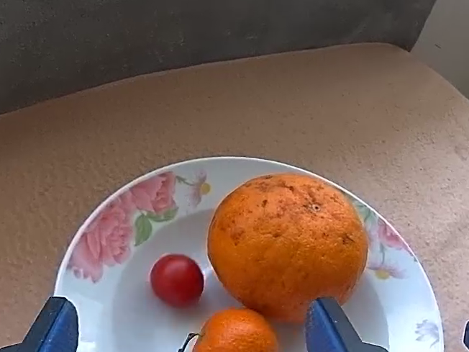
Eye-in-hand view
In reality, the red tomato at pixel x=178, y=281 is 25 millimetres wide.
In camera coordinates, the large orange at pixel x=286, y=235 has a depth of 173 millimetres.
Along the camera's viewing axis, the red tomato at pixel x=178, y=281 is 195 millimetres out.
The vector from the red tomato at pixel x=178, y=281 to the large orange at pixel x=286, y=235 has a length of 54 millimetres.
